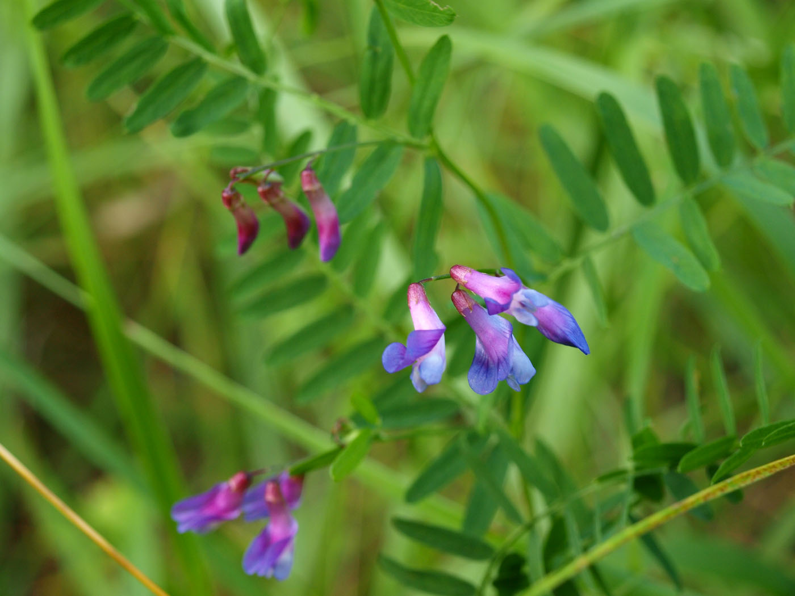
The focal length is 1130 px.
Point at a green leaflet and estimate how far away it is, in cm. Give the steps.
Pixel: (429, 221)
Opposite edges: (422, 278), (433, 159)
Size in the image = √((433 − 422)² + (278 − 159)²) = 120 px
True size ≈ 1.8 cm
Distance from the camera = focal length × true size / size in the image = 1130 × 1.8 / 120 = 16.9 cm
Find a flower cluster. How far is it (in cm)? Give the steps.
Pixel: (485, 328)
Opposite edges: (386, 347), (570, 315)
Size in the image = √((570 − 386)² + (347 − 315)²) = 187 px
True size ≈ 2.3 cm
Distance from the camera = focal length × true size / size in the image = 1130 × 2.3 / 187 = 13.9 cm
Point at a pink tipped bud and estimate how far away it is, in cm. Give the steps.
Pixel: (322, 214)
Opposite edges: (308, 166), (333, 256)
Size in the image = √((333 − 308)² + (256 − 166)²) = 93 px
True size ≈ 1.3 cm
Distance from the camera = focal length × true size / size in the image = 1130 × 1.3 / 93 = 15.8 cm
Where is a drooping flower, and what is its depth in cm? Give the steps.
Pixel: (523, 304)
Opposite edges: (453, 266), (590, 351)
Size in the image = √((590 − 453)² + (351 − 266)²) = 161 px
True size ≈ 1.9 cm
Distance from the camera = focal length × true size / size in the image = 1130 × 1.9 / 161 = 13.3 cm
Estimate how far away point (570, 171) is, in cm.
18.6
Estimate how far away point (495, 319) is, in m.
0.139
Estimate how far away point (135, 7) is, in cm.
17.2
